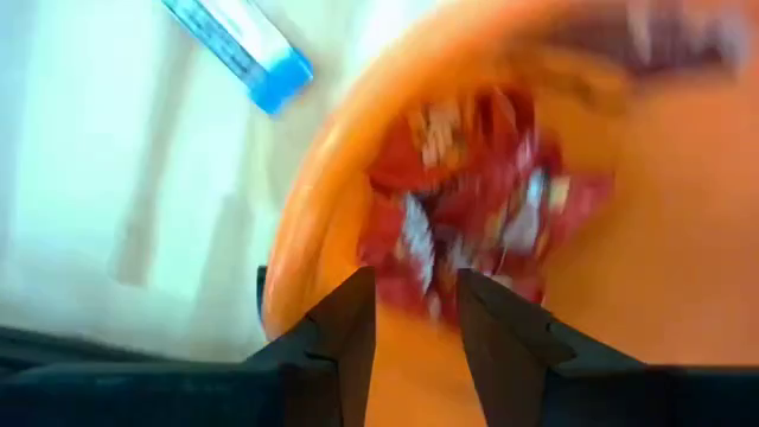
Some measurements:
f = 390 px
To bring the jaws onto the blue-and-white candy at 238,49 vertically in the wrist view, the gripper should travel 68 millimetres up.
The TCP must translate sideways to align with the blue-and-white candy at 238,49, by 77 millimetres left.
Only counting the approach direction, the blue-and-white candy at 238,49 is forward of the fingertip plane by 96 millimetres.
